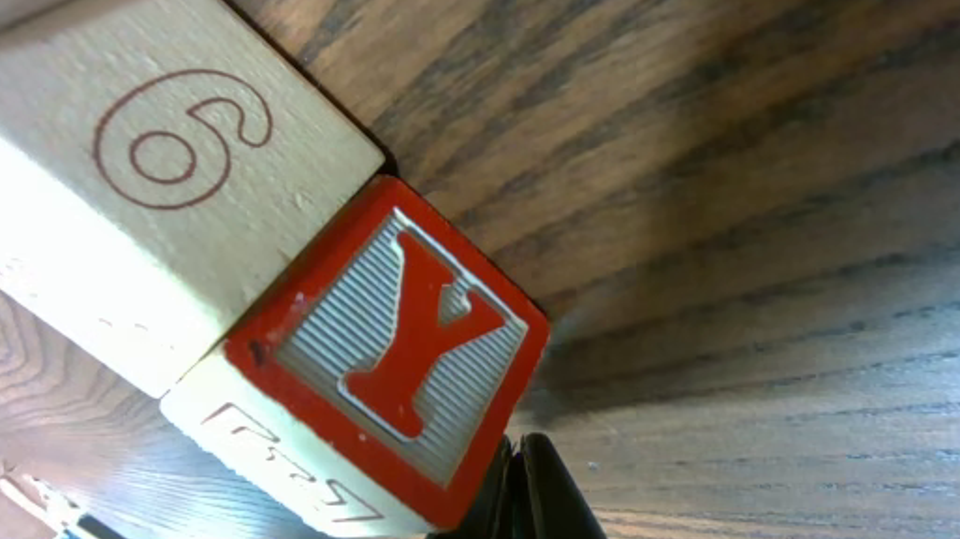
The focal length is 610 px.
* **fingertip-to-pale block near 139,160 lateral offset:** 3 centimetres to the left
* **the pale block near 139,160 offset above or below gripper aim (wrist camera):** 5 centimetres up
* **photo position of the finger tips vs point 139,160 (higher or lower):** lower
